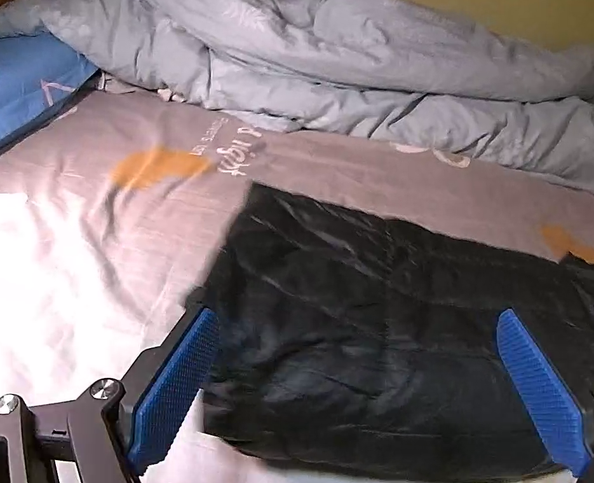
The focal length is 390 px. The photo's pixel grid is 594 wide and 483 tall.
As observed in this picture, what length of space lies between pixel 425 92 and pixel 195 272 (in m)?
0.516

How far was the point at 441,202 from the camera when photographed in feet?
1.723

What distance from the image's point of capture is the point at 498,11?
818mm

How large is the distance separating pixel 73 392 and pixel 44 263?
0.135m

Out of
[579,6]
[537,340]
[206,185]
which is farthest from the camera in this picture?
[579,6]

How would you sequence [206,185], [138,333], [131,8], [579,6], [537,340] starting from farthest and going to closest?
[579,6] → [131,8] → [206,185] → [138,333] → [537,340]

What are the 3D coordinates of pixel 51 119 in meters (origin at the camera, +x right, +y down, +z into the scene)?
(-0.441, -0.194, 0.565)

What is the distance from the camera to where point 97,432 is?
0.065 meters

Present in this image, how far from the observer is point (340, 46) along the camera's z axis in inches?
23.48

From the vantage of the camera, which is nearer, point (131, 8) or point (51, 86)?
point (51, 86)

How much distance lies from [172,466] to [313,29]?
69.6 centimetres

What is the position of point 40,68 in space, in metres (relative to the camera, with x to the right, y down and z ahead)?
(-0.468, -0.279, 0.530)

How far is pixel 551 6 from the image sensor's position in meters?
0.780

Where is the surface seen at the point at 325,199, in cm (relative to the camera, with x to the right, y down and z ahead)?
(3.6, -5.3, 49.4)

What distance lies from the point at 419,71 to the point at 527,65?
254 millimetres

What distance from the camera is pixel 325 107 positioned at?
0.626 m

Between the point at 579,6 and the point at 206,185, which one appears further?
the point at 579,6

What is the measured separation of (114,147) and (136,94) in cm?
25.8

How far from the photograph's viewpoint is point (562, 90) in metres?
0.640

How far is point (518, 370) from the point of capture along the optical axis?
0.300ft

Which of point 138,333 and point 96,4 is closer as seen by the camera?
point 138,333

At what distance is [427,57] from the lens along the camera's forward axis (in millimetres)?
599

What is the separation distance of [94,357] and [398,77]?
599mm
